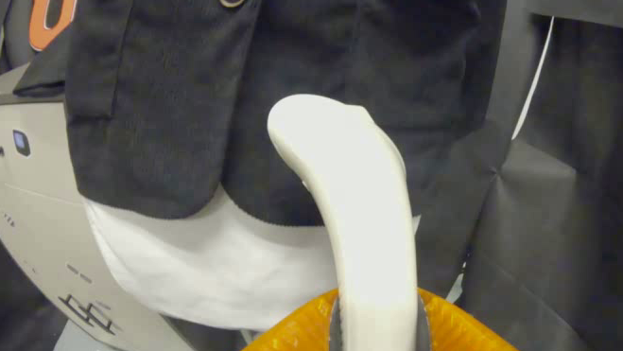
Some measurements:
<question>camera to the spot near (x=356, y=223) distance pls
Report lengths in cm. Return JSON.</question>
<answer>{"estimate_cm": 12.1}</answer>
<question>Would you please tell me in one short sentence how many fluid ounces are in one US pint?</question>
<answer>There are 16 US fluid ounces in one US pint.</answer>
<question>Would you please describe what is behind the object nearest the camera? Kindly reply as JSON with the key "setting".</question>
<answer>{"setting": "dark clothing with white fabric below it"}</answer>
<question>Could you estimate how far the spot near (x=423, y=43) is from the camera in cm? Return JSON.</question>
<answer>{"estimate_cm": 20.0}</answer>
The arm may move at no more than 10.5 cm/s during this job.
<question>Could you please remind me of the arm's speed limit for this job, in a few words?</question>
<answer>10.5 cm/s</answer>
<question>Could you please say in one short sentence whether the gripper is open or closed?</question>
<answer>The gripper appears to be closed around a curved white object.</answer>
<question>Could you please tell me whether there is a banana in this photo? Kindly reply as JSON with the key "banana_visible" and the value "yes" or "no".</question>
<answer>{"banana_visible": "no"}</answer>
